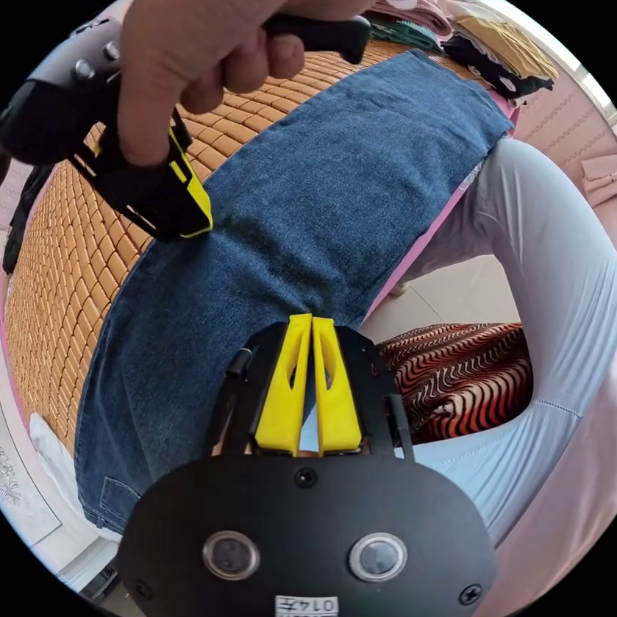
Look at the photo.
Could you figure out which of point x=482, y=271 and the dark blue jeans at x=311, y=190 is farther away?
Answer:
point x=482, y=271
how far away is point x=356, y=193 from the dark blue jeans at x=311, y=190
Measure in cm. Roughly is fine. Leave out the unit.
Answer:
5
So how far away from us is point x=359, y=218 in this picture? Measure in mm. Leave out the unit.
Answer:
188
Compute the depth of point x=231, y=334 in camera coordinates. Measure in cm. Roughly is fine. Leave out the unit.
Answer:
18
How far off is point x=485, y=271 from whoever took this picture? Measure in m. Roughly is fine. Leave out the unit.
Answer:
0.80
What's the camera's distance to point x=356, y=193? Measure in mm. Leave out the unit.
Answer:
189
